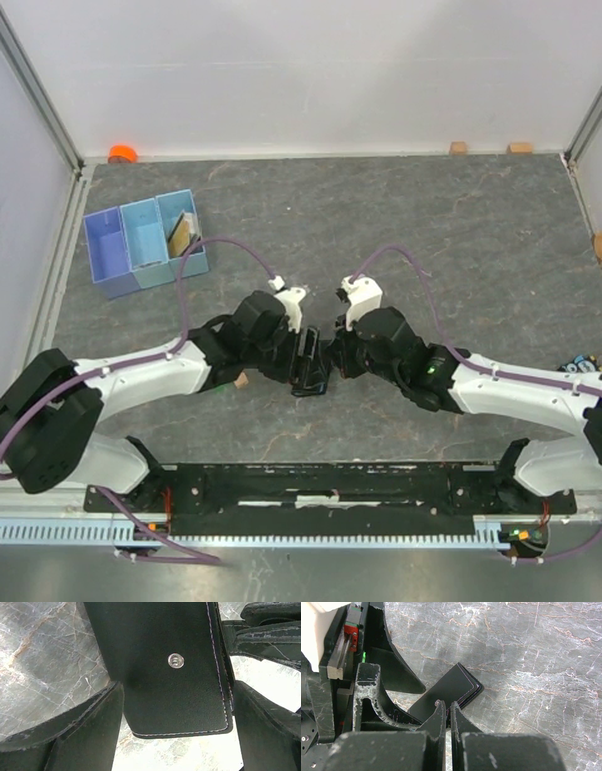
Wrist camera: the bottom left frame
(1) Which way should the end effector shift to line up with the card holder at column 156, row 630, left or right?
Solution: From what I can see, left.
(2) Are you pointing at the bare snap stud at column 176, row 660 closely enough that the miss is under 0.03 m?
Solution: Yes.
